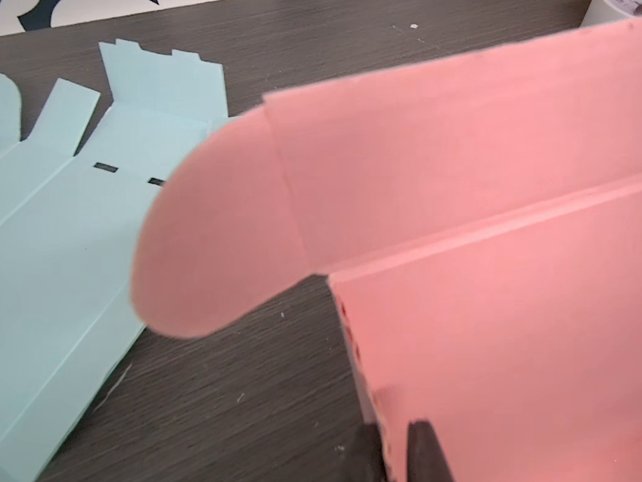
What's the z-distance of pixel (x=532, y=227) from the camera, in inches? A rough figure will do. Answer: Its depth is about 4 in.
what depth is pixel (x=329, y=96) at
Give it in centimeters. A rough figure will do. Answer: Approximately 7 cm.
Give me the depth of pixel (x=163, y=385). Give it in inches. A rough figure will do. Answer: About 9 in.
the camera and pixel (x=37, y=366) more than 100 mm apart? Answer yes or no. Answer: Yes
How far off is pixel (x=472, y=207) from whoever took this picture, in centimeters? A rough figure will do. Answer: Looks like 9 cm.
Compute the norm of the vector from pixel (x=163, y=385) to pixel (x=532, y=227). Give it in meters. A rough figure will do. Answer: I get 0.19 m.
